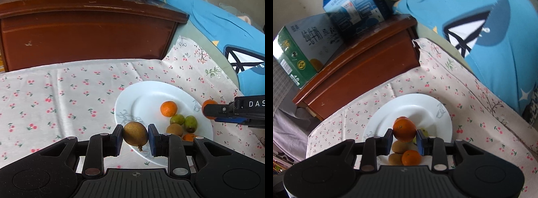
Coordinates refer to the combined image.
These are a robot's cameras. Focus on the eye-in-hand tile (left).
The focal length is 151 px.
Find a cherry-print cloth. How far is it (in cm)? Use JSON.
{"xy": [36, 101], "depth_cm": 23.0}
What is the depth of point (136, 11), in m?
0.293
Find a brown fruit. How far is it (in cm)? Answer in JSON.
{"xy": [135, 136], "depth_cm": 13.5}
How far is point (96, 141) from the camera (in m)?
0.091
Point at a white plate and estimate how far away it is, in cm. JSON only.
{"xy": [149, 93], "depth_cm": 32.5}
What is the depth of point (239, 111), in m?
0.135
